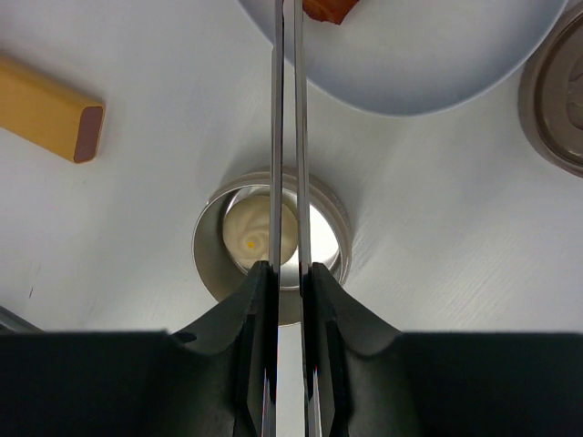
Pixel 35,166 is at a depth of 0.325 m.
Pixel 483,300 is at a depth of 0.282 m.
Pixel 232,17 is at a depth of 0.250 m.
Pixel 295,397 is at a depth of 0.353 m.
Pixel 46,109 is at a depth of 0.274 m.
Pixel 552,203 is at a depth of 0.248 m.
